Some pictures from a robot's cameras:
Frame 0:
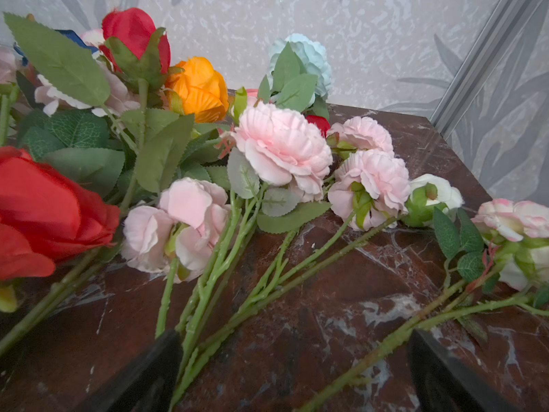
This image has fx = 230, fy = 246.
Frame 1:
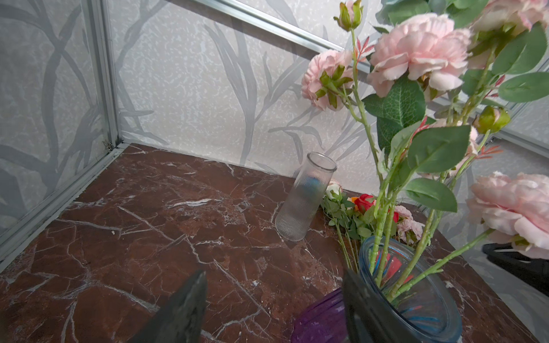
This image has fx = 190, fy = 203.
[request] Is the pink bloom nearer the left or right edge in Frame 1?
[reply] right
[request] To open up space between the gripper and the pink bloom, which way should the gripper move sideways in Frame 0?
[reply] left
